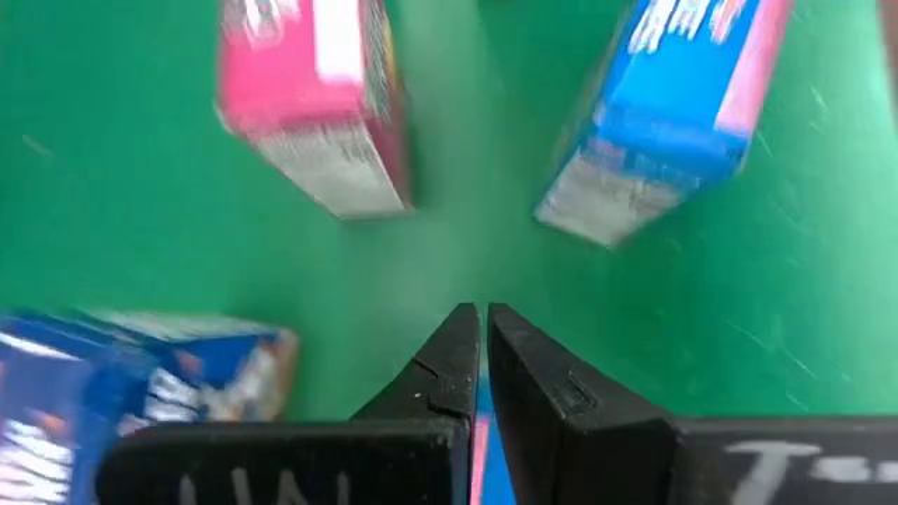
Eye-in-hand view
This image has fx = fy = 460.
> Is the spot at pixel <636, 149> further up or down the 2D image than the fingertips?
up
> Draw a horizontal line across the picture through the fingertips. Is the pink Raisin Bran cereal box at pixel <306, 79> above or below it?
above
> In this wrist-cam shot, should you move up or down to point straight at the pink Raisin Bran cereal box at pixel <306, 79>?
up
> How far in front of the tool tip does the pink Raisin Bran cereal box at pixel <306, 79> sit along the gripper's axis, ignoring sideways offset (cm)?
approx. 4.0 centimetres
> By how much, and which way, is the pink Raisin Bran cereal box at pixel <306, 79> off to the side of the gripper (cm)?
4.9 centimetres left
